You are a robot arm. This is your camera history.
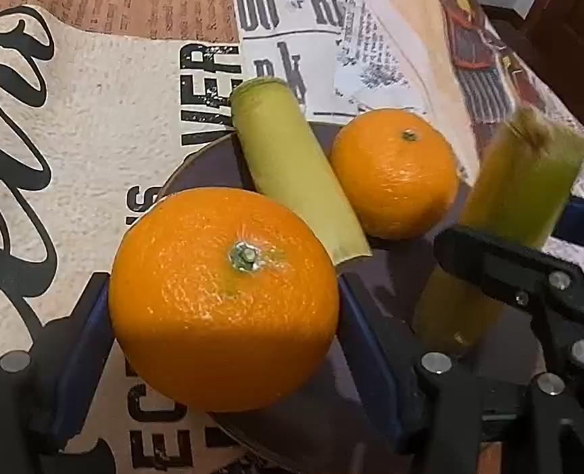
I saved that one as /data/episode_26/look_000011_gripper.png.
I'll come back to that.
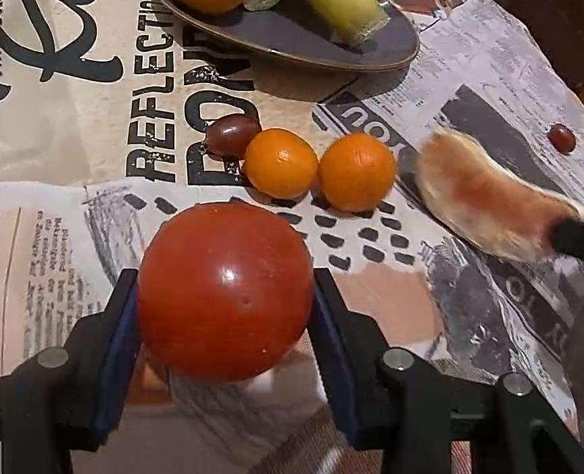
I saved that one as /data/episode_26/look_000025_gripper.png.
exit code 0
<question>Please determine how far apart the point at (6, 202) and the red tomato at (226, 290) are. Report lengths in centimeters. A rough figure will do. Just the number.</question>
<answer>12</answer>
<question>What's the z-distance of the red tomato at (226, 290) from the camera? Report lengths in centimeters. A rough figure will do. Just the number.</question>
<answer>9</answer>
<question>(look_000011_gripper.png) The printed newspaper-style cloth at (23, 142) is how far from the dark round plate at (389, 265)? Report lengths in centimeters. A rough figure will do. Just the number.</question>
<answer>19</answer>
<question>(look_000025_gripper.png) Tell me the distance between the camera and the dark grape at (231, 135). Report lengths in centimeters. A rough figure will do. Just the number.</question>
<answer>19</answer>
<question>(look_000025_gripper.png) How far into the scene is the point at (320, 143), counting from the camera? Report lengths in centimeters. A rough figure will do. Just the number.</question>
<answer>22</answer>
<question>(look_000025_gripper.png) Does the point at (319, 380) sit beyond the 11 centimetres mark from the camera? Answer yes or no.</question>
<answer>Yes</answer>
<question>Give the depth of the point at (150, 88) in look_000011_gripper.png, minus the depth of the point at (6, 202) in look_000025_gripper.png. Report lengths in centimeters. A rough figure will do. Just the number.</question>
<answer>8</answer>
